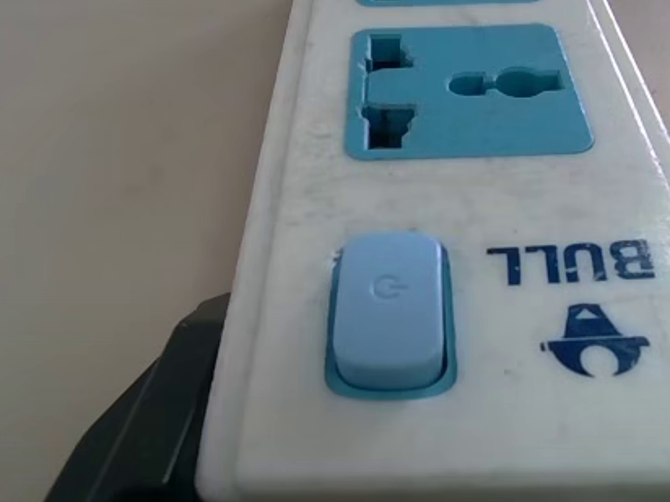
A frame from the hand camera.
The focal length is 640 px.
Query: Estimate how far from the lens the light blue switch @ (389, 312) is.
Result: 6.3 centimetres
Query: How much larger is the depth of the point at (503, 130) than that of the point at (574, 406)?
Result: 2.6 centimetres
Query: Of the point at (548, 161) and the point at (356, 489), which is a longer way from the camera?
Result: the point at (548, 161)
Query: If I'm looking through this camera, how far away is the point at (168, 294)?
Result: 11.7 centimetres
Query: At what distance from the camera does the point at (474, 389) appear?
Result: 6.0 centimetres
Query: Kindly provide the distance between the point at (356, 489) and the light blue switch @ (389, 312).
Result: 1.7 centimetres
